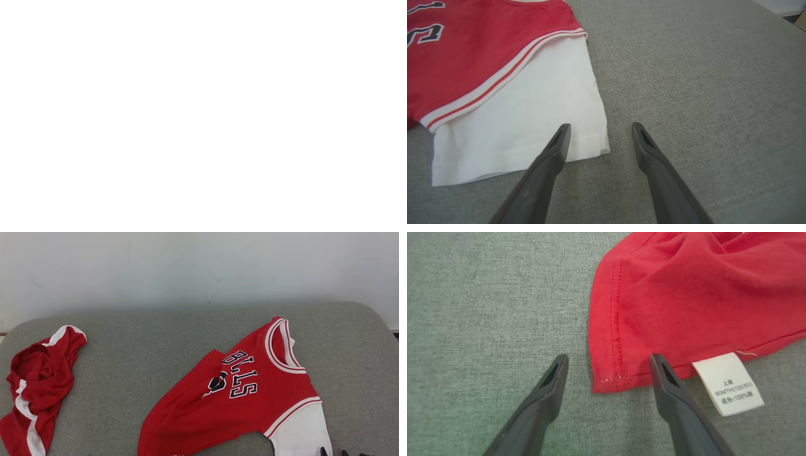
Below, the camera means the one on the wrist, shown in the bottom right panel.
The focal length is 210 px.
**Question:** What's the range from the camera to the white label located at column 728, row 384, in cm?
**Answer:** about 10.1 cm

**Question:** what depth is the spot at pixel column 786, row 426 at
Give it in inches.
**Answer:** about 4.2 in

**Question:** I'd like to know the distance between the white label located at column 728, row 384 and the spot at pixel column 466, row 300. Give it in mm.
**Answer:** about 143 mm

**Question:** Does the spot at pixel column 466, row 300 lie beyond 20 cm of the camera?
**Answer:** no

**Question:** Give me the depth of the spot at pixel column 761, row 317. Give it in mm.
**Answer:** about 129 mm

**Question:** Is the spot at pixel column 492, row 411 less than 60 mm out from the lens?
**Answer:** no

